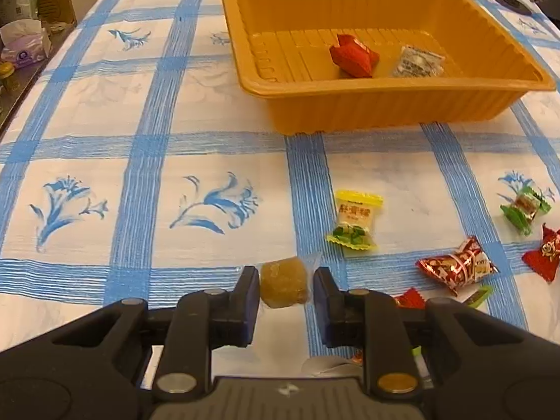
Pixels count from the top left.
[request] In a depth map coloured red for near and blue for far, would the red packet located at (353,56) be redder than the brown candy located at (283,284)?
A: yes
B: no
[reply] B
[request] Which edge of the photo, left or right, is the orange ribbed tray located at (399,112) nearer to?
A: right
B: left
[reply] A
